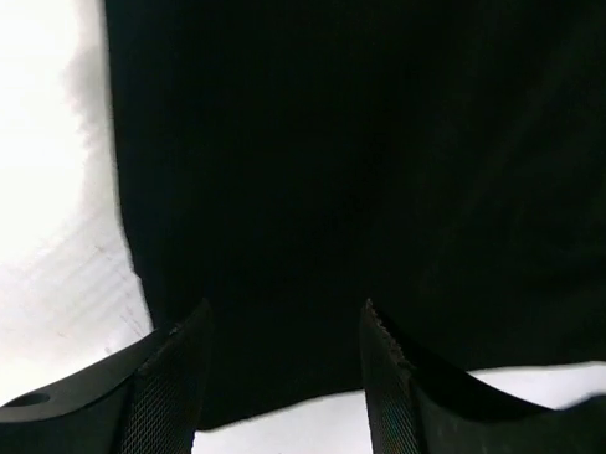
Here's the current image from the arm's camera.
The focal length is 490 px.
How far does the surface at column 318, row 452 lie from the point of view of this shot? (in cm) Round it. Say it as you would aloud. twenty-three centimetres
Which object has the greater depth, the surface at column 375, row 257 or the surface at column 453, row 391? the surface at column 375, row 257
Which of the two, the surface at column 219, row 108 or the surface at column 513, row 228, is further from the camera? the surface at column 513, row 228
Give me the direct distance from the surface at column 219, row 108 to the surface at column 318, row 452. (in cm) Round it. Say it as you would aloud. seventeen centimetres
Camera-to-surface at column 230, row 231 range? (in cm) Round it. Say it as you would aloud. eighteen centimetres
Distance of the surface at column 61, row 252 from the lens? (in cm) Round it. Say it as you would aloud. seventeen centimetres
